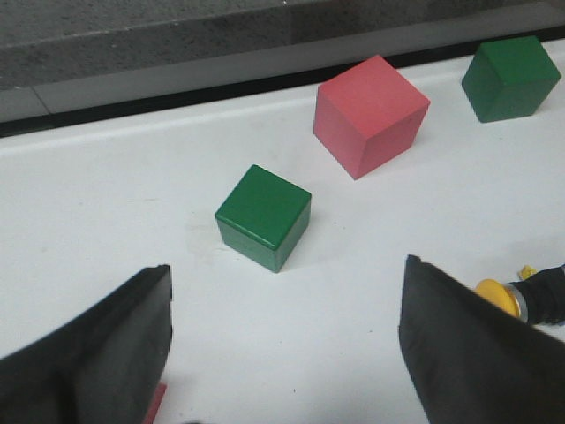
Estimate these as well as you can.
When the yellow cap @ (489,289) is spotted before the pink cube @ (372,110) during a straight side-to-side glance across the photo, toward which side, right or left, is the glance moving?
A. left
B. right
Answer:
A. left
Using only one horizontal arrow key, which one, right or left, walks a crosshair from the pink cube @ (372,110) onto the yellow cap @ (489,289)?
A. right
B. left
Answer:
A. right
